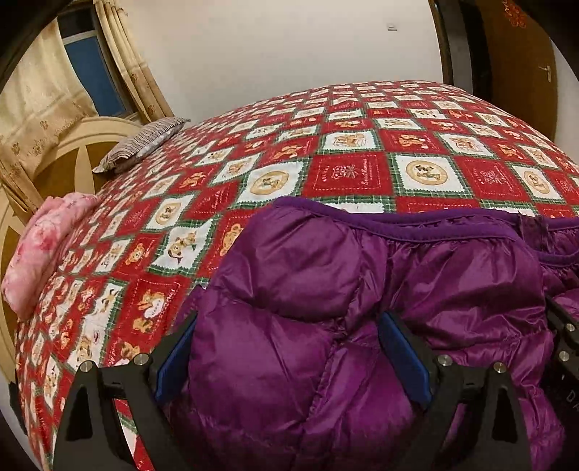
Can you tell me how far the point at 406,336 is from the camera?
0.077 meters

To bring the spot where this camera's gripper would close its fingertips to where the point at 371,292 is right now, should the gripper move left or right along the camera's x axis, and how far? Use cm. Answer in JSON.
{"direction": "right", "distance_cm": 3.7}

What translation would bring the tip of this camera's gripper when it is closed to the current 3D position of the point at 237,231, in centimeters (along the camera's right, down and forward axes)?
(-5.7, -5.4, 10.0)

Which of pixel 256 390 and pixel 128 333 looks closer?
pixel 256 390

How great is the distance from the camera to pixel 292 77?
55.29 inches

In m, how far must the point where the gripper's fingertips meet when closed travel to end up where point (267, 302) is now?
0.042

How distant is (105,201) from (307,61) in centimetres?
168.6

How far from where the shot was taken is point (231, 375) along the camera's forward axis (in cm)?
7.3

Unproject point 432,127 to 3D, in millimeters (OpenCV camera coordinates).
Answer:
(252, -219, 296)

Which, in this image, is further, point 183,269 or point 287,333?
point 183,269

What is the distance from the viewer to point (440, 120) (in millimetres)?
315

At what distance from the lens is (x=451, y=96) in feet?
1.437

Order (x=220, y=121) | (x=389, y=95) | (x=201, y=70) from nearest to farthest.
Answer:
(x=389, y=95) → (x=220, y=121) → (x=201, y=70)

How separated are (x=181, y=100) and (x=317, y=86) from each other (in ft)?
3.835

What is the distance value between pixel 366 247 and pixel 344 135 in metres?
0.290

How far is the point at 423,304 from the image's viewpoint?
90 mm

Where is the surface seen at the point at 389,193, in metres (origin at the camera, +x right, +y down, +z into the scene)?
(0.097, -0.056, 0.202)

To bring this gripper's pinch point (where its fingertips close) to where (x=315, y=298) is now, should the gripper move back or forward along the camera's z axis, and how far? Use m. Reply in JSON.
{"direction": "back", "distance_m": 0.040}

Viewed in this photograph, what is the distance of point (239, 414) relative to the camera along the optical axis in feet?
0.219

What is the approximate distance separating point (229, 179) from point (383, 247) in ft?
0.945

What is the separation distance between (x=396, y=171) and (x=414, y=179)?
26mm

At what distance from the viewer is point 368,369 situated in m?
0.083

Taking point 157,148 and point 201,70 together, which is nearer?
point 157,148

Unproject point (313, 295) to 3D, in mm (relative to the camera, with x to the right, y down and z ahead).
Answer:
(9, 19, 91)

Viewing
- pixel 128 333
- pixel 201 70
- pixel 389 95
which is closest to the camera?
pixel 128 333

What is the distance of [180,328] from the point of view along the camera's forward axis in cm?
8.7

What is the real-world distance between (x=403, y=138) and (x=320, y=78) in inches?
64.51
